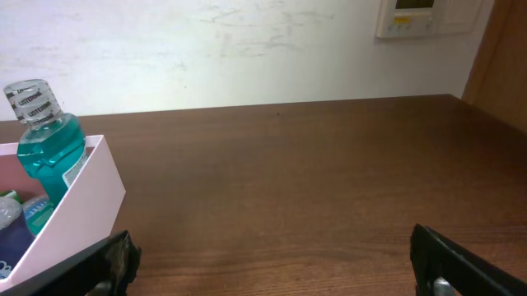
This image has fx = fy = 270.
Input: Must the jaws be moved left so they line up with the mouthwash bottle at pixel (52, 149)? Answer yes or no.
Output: yes
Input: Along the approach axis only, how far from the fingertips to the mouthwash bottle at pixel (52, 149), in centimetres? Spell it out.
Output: fourteen centimetres
